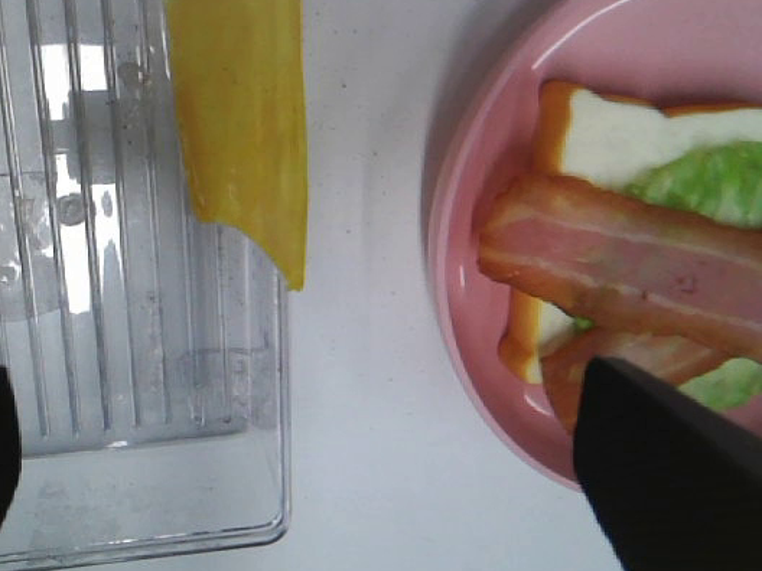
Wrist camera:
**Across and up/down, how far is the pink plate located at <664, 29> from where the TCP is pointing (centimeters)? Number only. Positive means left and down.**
-13.3, -4.7

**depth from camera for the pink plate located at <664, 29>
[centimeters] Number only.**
25.7

